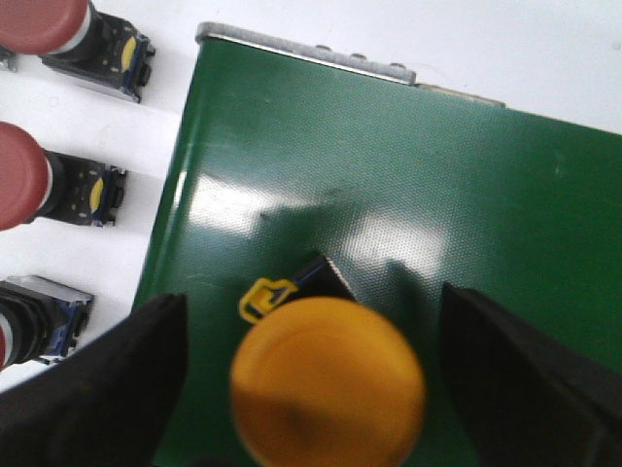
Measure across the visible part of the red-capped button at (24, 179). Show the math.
Physical span: about 3.1 cm
Opposite edges: (24, 131), (24, 221)
Span in the image = 221 - 131 = 90 px
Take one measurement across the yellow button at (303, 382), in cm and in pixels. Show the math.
Physical span: about 4.4 cm
Opposite edges: (230, 382), (424, 382)
Span in the image = 424 - 230 = 194 px
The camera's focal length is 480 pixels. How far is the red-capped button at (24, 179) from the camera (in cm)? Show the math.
Distance = focal length * physical span / span in the image = 480 * 3.1 / 90 = 16.5 cm
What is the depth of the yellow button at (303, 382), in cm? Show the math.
Distance = focal length * physical span / span in the image = 480 * 4.4 / 194 = 10.9 cm
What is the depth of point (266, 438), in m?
0.106
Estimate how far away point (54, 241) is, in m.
0.241
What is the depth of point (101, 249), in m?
0.241
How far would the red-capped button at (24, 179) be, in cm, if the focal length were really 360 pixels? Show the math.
Distance = focal length * physical span / span in the image = 360 * 3.1 / 90 = 12.4 cm
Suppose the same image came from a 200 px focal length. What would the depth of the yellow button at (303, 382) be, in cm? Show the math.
Distance = focal length * physical span / span in the image = 200 * 4.4 / 194 = 4.5 cm
